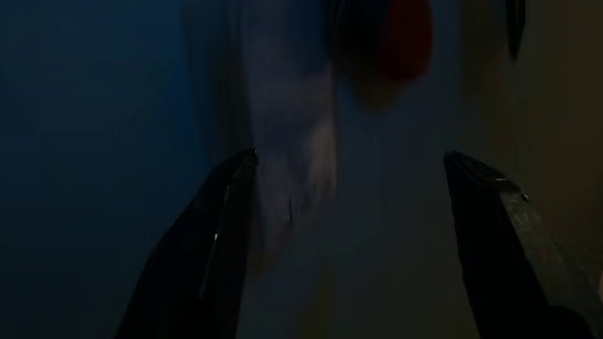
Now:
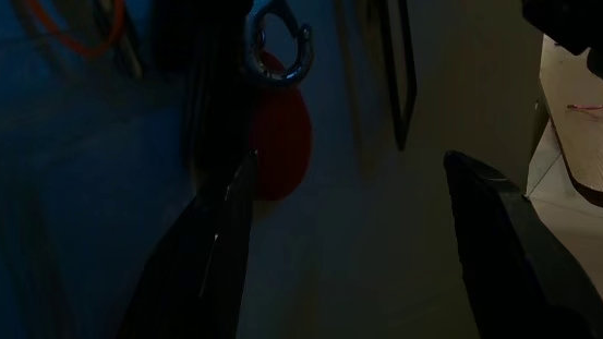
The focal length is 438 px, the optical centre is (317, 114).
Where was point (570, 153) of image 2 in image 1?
out of view
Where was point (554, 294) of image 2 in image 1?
on the gripper
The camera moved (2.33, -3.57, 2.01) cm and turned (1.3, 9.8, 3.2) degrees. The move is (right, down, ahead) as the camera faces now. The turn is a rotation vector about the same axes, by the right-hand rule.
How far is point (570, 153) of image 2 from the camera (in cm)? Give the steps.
Match in image 1: out of view, so can't triangulate
Depth by eye: about 45.0 cm
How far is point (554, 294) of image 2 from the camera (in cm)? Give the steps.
Match in image 1: it moves with the camera, so can't triangulate
Depth by eye: about 6.5 cm
